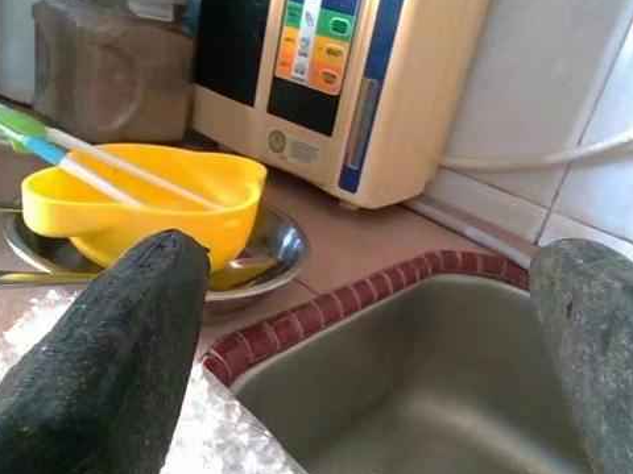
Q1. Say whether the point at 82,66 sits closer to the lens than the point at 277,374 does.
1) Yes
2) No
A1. 2) No

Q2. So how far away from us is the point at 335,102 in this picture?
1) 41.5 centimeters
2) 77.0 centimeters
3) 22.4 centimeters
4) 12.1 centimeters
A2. 1) 41.5 centimeters

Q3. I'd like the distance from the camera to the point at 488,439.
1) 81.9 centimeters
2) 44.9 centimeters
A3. 2) 44.9 centimeters

